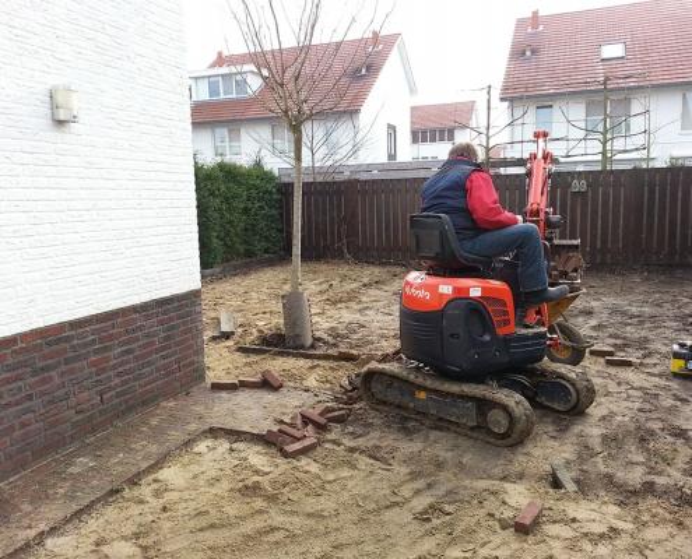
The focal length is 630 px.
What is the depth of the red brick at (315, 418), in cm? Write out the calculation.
Opposite edges: (300, 410), (327, 426)
Actual size ≈ 23.5 cm
Size in the image = √((327 - 300)² + (426 - 410)²) = 31 px
Distance = focal length × actual size / size in the image = 630 × 23.5 / 31 = 477.6 cm
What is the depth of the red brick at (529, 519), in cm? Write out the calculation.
Opposite edges: (537, 501), (518, 532)
Actual size ≈ 18.8 cm
Size in the image = √((537 - 518)² + (532 - 501)²) = 36 px
Distance = focal length × actual size / size in the image = 630 × 18.8 / 36 = 329.0 cm
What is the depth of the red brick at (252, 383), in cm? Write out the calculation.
Opposite edges: (237, 383), (264, 383)
Actual size ≈ 23.5 cm
Size in the image = 264 - 237 = 27 px
Distance = focal length × actual size / size in the image = 630 × 23.5 / 27 = 548.3 cm
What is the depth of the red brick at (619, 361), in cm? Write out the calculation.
Opposite edges: (604, 361), (634, 361)
Actual size ≈ 29.1 cm
Size in the image = 634 - 604 = 30 px
Distance = focal length × actual size / size in the image = 630 × 29.1 / 30 = 611.1 cm
